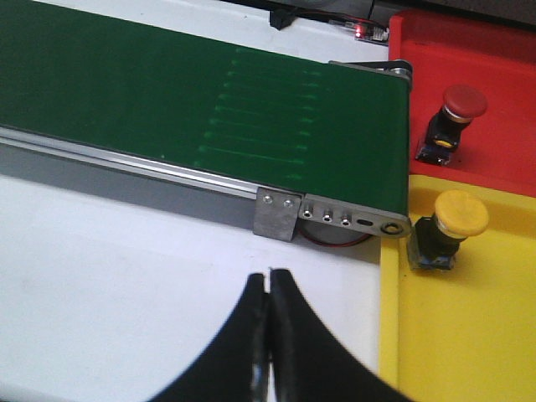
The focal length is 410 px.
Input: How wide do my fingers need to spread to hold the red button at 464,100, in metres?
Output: About 0.037 m.
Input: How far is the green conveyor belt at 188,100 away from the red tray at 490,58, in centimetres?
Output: About 39.3 cm.
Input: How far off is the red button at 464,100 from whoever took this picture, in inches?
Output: About 14.2 in.
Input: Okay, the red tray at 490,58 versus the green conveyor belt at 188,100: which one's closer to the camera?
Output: The green conveyor belt.
